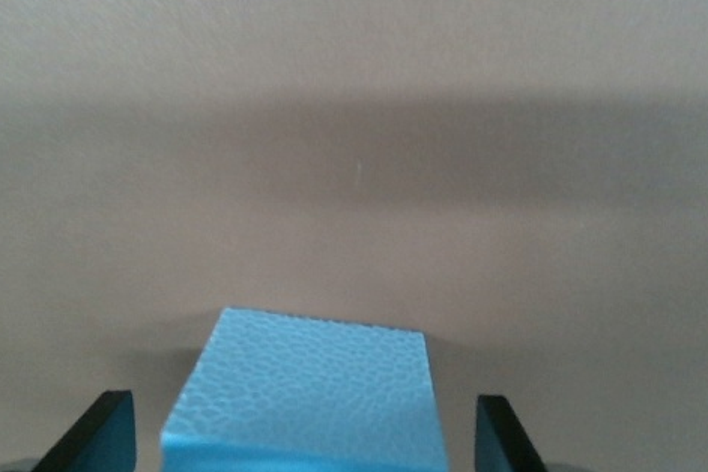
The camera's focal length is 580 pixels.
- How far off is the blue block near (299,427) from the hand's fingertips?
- approximately 37 mm
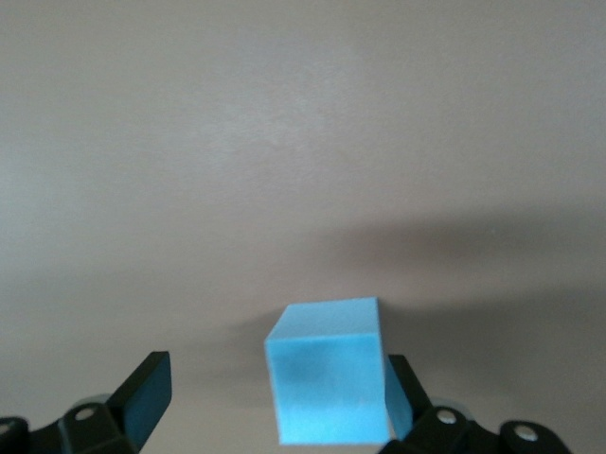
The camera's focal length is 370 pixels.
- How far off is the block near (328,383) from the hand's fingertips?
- approximately 32 mm
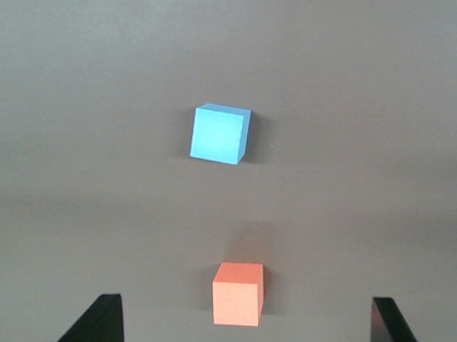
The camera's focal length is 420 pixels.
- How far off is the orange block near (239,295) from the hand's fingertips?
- approximately 423 mm
